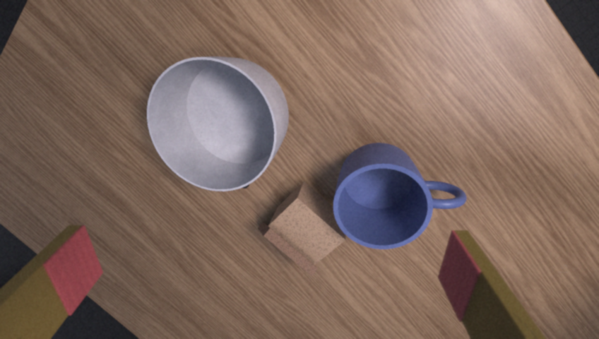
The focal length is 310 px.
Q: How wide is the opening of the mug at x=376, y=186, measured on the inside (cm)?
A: 8.6 cm.
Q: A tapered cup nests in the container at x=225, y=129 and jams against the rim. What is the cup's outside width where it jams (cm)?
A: 13.3 cm.
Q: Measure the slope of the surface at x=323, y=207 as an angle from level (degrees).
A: 90°.
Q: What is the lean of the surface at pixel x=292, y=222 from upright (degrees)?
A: 90°.
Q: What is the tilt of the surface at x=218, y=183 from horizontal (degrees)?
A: 89°.
